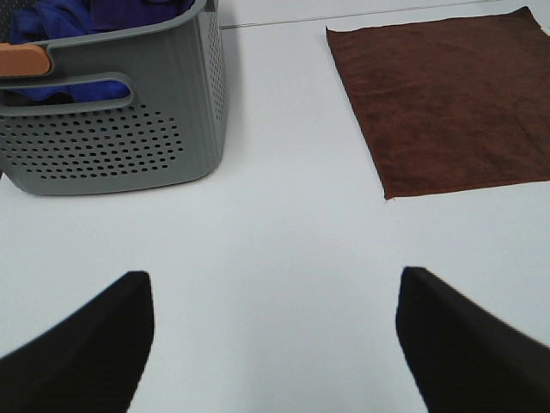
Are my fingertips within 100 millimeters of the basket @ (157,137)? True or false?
False
